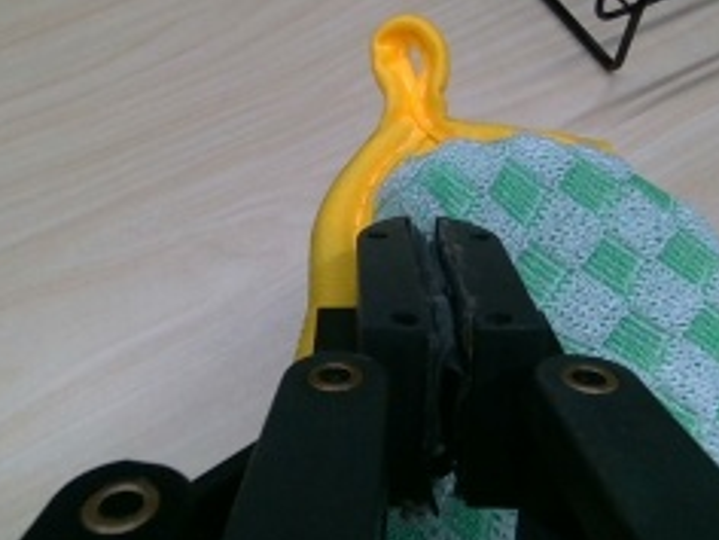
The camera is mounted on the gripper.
front-most of the spot at <178, 291>, the spot at <135, 501>: the spot at <135, 501>
camera depth of the spot at <318, 471>: 6.0 cm
measured depth of the spot at <150, 178>: 27.1 cm
the spot at <461, 175> to the spot at <178, 291> straight line: 13.5 cm
the spot at <461, 175> z-depth: 15.0 cm
far object the spot at <147, 187> vs the spot at <638, 395>: the spot at <147, 187>
d(the spot at <150, 178>, the spot at <135, 501>): 22.6 cm
